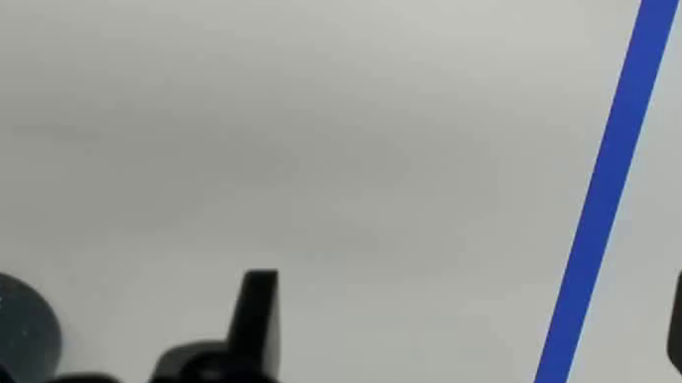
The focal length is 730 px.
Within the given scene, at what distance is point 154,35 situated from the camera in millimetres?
406

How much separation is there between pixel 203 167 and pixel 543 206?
0.702 ft

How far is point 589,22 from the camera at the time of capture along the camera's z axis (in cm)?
43.3

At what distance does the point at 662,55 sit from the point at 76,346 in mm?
403

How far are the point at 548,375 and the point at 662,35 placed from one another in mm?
234

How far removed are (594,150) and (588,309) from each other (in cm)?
11.1

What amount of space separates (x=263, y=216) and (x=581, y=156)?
0.658 ft

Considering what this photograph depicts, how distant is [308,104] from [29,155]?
16.3 centimetres

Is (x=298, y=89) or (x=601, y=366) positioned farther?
(x=601, y=366)

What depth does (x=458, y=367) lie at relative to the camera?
0.491 meters

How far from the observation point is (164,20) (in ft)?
1.327

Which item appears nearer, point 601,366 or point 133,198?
point 133,198

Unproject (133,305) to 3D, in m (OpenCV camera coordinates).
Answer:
(-0.130, 0.071, 0.452)

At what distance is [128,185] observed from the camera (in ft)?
1.407

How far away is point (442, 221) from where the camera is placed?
1.505ft

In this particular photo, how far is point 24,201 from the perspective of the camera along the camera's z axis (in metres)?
0.424

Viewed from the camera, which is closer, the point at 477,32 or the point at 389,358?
the point at 477,32

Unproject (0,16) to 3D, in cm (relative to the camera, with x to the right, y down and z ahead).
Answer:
(-18.3, -9.4, 39.3)

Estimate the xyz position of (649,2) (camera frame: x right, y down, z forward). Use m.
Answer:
(0.181, -0.111, 0.434)

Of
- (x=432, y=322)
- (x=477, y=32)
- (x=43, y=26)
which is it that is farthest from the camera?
(x=432, y=322)

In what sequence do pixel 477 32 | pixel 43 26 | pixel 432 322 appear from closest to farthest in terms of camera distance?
pixel 43 26
pixel 477 32
pixel 432 322

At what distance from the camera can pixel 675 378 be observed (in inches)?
20.22

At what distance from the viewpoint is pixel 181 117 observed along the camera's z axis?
421mm
